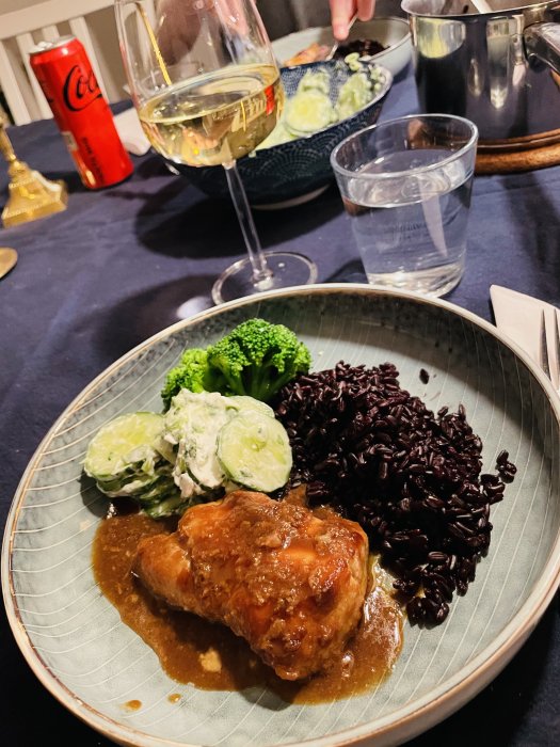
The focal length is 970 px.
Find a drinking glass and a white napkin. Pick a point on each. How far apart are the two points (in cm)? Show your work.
Drinking glass: pixel (410, 200), depth: about 54.9 cm
White napkin: pixel (524, 320), depth: about 50.6 cm
Difference in the image plane: about 8.9 cm
Depth difference = 54.9 - 50.6 = 4.3 cm
Distance = sqrt(difference in the image plane^2 + depth difference^2) = sqrt(8.9^2 + 4.3^2) = 9.9 cm
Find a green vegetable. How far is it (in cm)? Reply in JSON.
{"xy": [241, 363], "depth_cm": 50.9}
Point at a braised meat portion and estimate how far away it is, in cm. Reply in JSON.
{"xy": [265, 576], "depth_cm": 41.0}
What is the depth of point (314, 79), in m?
0.745
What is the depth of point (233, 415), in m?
0.489
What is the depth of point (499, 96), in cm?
61.2
